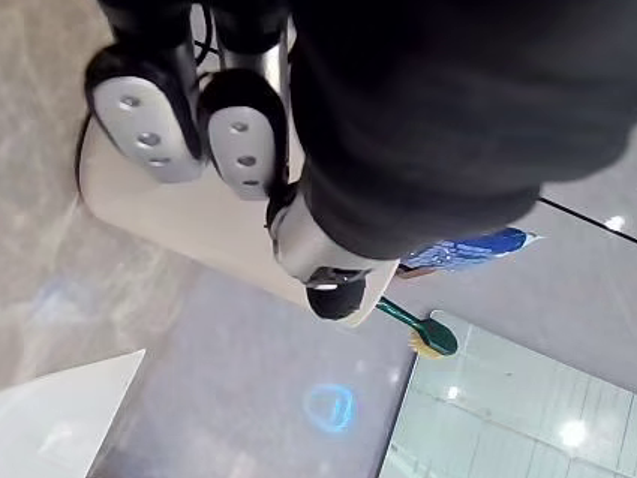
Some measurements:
Estimate the real-world distance between pixel (180, 336) and pixel (402, 135).
[A] 28.5 cm [B] 120.2 cm [C] 58.5 cm

[C]

Which of pixel (180, 336) and pixel (314, 249) is at the greater distance from the camera?
[A] pixel (314, 249) [B] pixel (180, 336)

[B]

which one is more distant pixel (507, 128) or pixel (134, 147)
[A] pixel (134, 147) [B] pixel (507, 128)

[A]

Could you estimate how far pixel (402, 135) is from the camera?
[A] 16.6 cm [B] 10.4 cm [C] 6.5 cm [D] 4.1 cm

[C]

Next, the distance between pixel (314, 249) and pixel (134, 147).
[A] 9.4 cm [B] 5.0 cm [C] 2.7 cm

[B]

How much distance lies between pixel (230, 63) and pixel (507, 128), point to point?
[A] 3.5 cm [B] 7.5 cm [C] 0.8 cm [D] 1.7 cm

[B]

what is distance of pixel (284, 170) to the camera
[A] 6.0 cm [B] 11.3 cm

[B]

